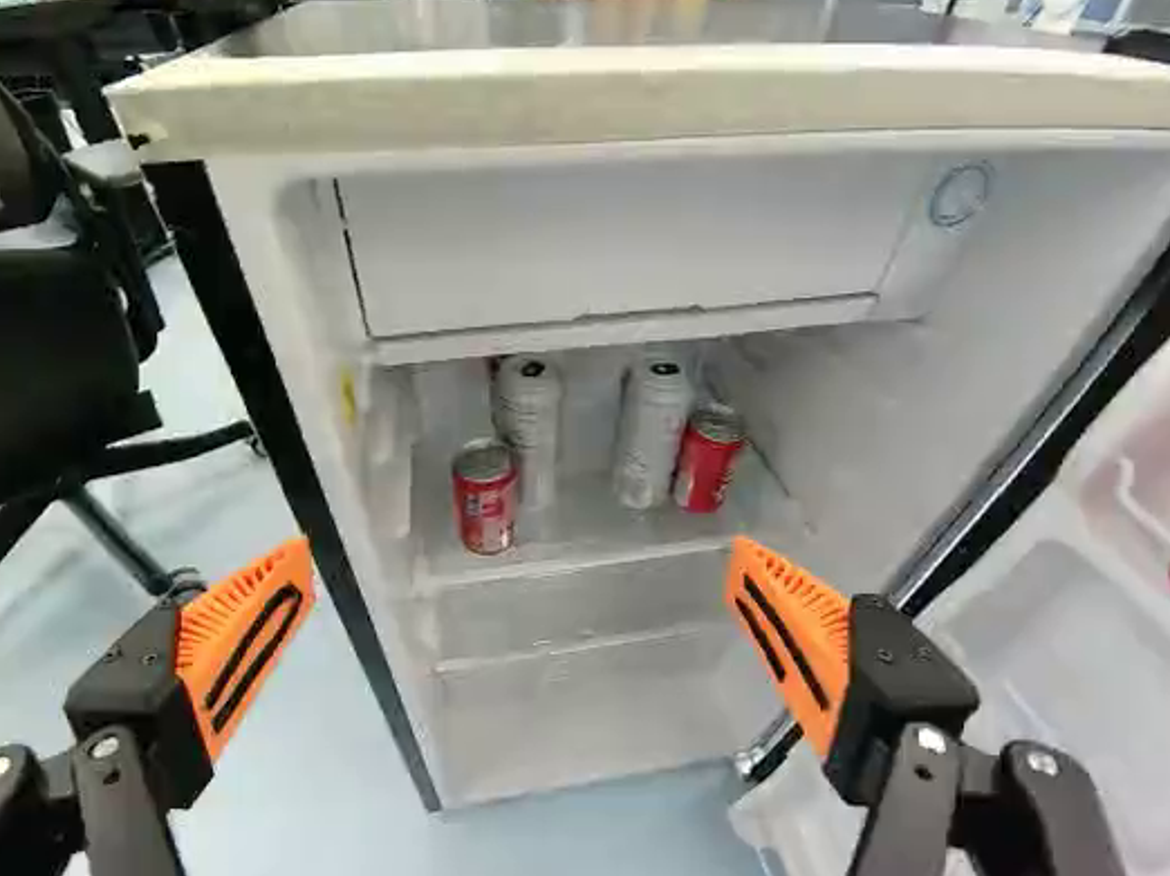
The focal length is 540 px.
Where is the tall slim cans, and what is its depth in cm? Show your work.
Location: (653, 435)
Endpoints: (622, 426), (680, 438)
Apparent span = √((680 - 622)² + (438 - 426)²) = 59 px
Physical span ≈ 5.3 cm
Depth = focal length × physical span / apparent span = 540 × 5.3 / 59 = 48.5 cm
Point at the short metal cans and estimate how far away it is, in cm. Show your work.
Location: (483, 498)
Endpoints: (453, 497), (516, 497)
Apparent span = 516 - 453 = 63 px
Physical span ≈ 5.5 cm
Depth = focal length × physical span / apparent span = 540 × 5.5 / 63 = 47.1 cm
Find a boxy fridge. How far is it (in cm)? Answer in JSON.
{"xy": [680, 92], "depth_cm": 17.8}
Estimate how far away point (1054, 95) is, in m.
0.200
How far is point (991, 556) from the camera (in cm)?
30.2
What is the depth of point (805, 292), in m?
0.351
